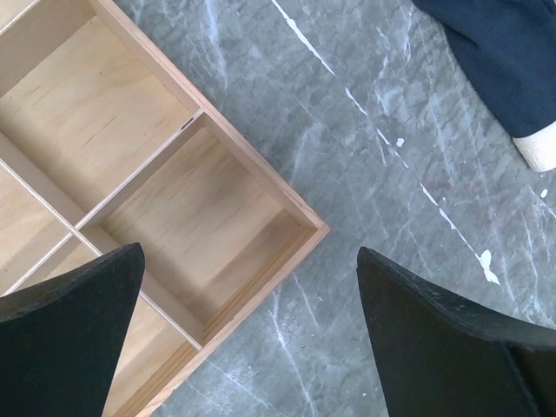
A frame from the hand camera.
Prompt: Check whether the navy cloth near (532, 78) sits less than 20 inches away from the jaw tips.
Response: yes

